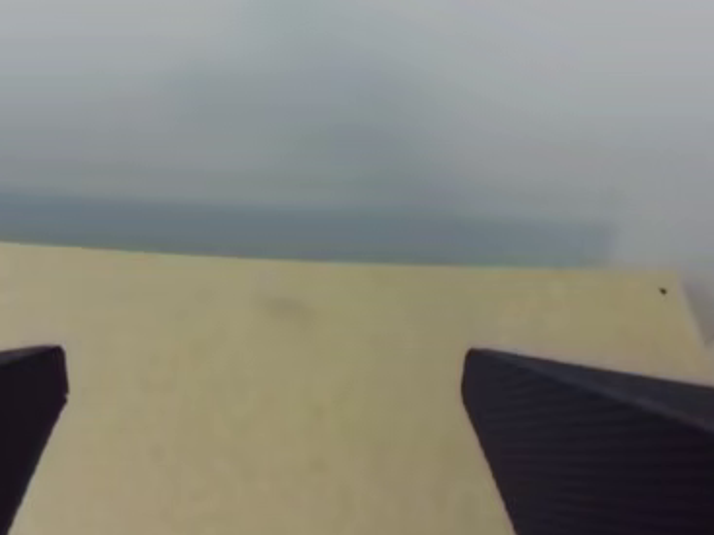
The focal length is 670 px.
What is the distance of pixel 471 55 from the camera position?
481 mm

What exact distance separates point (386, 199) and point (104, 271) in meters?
0.264

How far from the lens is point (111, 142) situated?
51.7 centimetres

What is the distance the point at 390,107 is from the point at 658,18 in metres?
0.230

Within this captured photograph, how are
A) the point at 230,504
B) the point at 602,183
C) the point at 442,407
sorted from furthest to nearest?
the point at 602,183 → the point at 442,407 → the point at 230,504

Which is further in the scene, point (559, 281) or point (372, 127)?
point (372, 127)

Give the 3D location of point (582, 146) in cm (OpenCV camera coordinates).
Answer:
(20.1, -10.1, 56.0)

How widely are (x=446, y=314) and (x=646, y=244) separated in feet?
1.123

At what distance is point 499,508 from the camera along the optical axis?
14.32 inches

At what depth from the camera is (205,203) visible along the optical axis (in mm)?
577

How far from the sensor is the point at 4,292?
0.398 meters

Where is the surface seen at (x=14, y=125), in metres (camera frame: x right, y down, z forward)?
(-0.282, -0.114, 0.493)

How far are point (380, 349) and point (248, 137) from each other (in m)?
0.213

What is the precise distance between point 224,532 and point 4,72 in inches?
14.84

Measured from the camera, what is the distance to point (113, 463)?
34.4 centimetres

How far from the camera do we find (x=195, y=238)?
0.613m

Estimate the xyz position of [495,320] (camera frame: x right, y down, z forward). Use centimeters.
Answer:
(9.4, 3.7, 45.0)

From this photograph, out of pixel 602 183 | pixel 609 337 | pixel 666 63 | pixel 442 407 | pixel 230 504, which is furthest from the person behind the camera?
pixel 602 183

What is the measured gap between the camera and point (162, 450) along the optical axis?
0.355 m

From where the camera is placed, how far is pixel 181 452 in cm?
35.7

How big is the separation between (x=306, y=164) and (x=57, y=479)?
327mm

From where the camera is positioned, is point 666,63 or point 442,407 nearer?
point 442,407

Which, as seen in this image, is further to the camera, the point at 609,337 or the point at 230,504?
the point at 609,337
